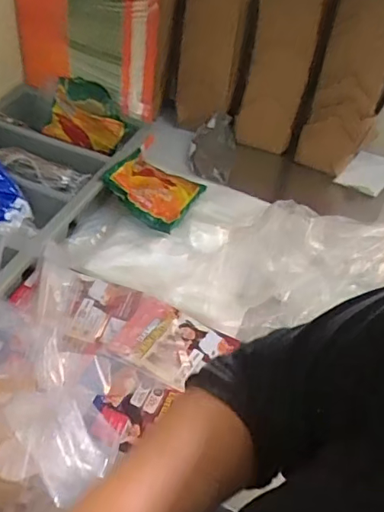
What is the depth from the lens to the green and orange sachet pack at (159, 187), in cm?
83.7
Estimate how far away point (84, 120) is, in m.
0.827
